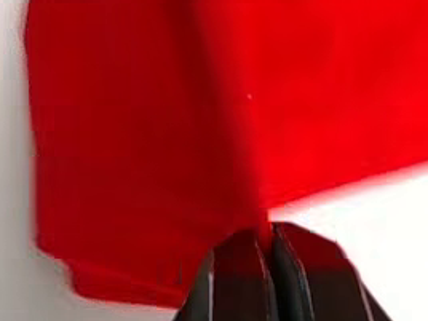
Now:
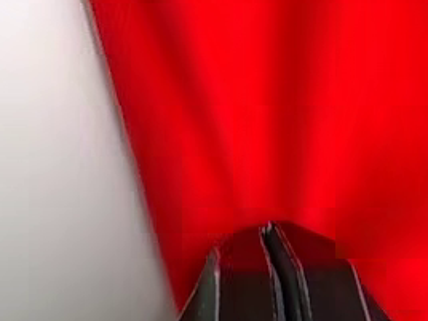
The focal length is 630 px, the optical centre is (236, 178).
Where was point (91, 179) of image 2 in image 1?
out of view
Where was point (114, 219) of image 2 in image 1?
out of view
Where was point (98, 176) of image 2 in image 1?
out of view
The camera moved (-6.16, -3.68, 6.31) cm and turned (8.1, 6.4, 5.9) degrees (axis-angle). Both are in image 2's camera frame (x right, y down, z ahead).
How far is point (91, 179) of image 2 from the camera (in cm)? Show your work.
Same point in image 1: out of view, so can't triangulate
Depth: about 10.0 cm
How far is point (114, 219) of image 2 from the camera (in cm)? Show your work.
Same point in image 1: out of view, so can't triangulate
Depth: about 9.9 cm
